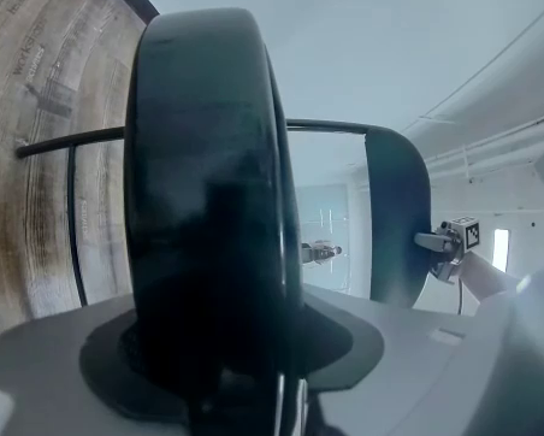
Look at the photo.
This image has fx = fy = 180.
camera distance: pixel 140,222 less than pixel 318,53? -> Yes.
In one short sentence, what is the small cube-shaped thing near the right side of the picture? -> It is a white cube with a black-and-white square marker on its face, attached to a gripper-like device.
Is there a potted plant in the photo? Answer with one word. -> No
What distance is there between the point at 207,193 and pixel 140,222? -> I'd say 28 millimeters.
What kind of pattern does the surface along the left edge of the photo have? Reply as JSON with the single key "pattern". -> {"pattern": "wood grain"}
